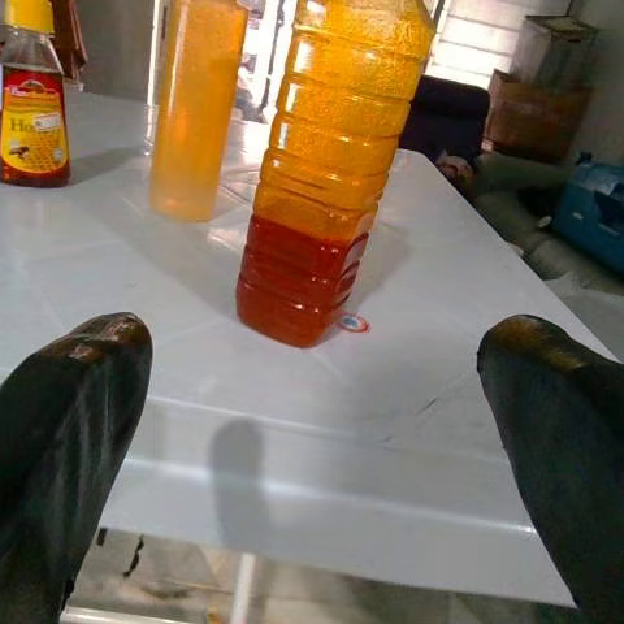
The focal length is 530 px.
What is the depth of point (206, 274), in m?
0.337
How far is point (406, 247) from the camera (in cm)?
45.9
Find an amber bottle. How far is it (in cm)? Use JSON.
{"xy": [337, 168], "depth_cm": 23.7}
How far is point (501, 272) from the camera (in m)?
0.449
